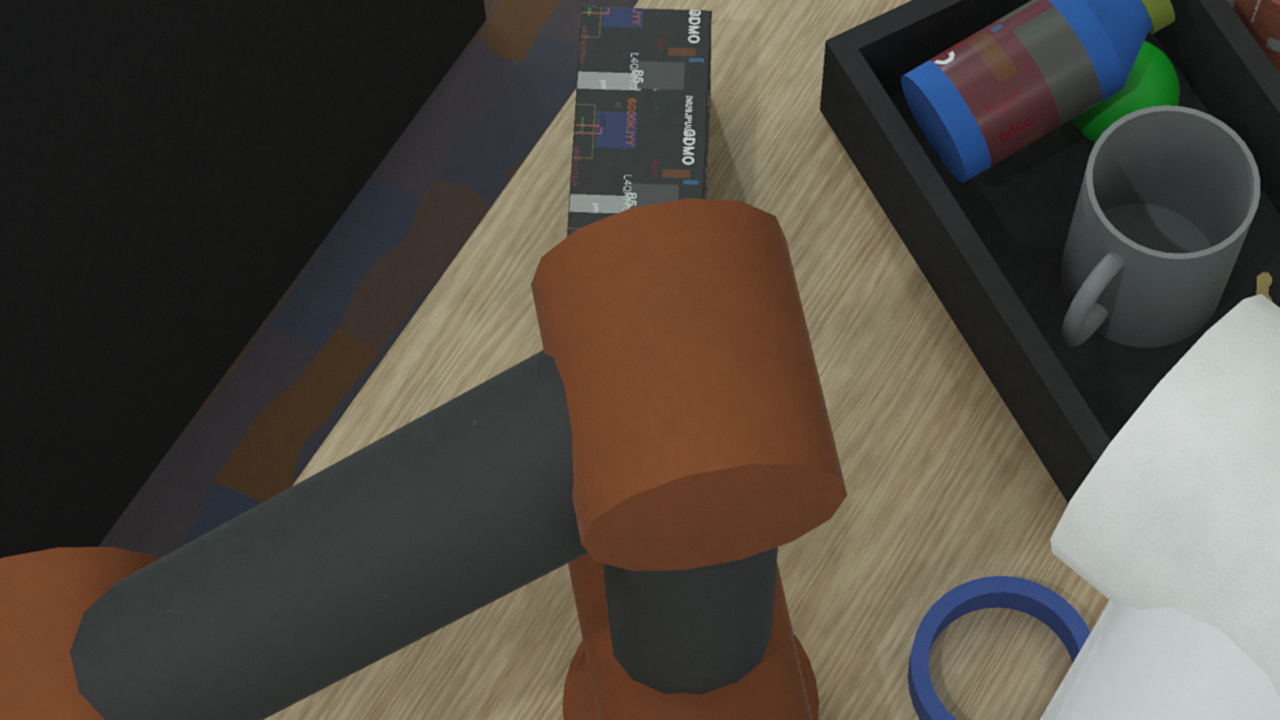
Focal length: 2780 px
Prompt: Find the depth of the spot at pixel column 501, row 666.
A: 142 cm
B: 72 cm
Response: A

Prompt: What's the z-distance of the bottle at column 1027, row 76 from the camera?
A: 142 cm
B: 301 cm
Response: A

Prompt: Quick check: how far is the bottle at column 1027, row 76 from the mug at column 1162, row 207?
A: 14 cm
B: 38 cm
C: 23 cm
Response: A

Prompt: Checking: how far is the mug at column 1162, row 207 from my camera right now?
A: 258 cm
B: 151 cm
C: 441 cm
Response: B

